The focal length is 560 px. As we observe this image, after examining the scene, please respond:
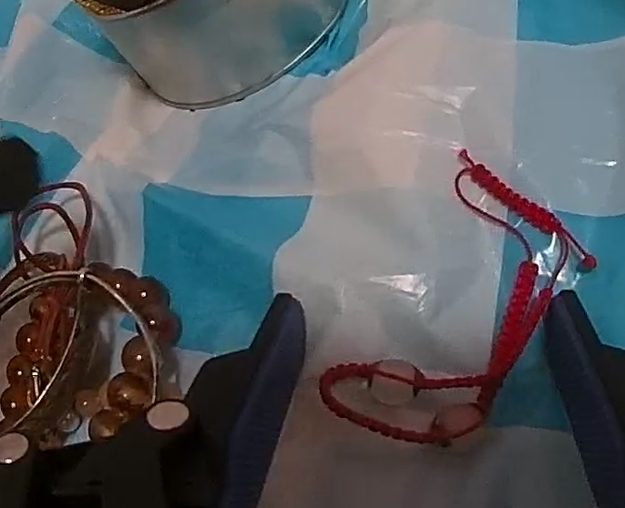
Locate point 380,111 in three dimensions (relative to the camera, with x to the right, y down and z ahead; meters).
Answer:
(0.018, -0.038, 0.147)

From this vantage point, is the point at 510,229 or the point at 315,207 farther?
the point at 315,207

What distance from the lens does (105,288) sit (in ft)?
0.494

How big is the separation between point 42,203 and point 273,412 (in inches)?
4.84

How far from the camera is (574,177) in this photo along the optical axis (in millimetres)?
125

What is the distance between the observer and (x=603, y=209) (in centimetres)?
11.9

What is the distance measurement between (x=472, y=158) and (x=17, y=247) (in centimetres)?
14.8

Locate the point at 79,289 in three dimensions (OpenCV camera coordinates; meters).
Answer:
(-0.066, 0.012, 0.150)

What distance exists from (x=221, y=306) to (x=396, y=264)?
0.048 metres

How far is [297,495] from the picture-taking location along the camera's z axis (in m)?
0.112

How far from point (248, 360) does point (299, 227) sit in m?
0.053

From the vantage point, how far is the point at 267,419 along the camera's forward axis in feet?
0.321

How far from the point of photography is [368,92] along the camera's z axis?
0.151 metres

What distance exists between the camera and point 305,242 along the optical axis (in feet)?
0.471

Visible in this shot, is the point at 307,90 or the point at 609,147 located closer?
the point at 609,147

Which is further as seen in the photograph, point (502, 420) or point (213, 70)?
point (213, 70)

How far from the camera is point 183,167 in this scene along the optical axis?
181 mm
